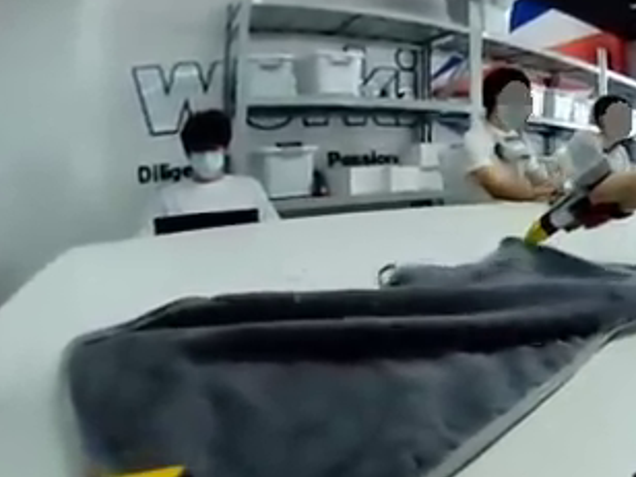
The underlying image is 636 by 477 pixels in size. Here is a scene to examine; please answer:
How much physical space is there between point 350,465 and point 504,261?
453 mm

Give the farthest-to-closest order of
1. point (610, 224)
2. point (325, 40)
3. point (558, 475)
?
point (325, 40)
point (610, 224)
point (558, 475)

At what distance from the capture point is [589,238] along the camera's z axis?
0.82m

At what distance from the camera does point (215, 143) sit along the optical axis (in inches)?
86.77

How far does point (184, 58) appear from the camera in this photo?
249.8 centimetres

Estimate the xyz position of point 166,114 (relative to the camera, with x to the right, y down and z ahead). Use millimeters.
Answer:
(-964, -755, 2506)

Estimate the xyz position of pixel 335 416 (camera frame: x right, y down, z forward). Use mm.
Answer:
(7, 106, 248)

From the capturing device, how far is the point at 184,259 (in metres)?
0.82

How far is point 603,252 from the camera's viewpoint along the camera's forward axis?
2.217 feet

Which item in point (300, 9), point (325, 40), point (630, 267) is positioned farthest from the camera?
point (325, 40)

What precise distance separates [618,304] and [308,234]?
71.1 centimetres

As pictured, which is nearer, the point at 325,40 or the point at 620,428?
the point at 620,428

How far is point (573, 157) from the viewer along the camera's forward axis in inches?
20.99

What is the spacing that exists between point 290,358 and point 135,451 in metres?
0.14

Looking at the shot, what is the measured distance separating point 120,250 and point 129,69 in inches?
74.24

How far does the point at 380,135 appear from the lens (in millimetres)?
3007

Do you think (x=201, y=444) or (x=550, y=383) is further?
(x=550, y=383)

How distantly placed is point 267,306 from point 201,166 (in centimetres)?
194.1

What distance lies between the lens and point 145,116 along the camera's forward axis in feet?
8.06

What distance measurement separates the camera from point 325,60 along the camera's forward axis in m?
2.62

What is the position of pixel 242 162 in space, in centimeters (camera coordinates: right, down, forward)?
(-47.7, -46.7, 265.0)

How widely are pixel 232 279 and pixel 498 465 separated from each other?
1.618 ft

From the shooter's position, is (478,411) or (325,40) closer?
(478,411)
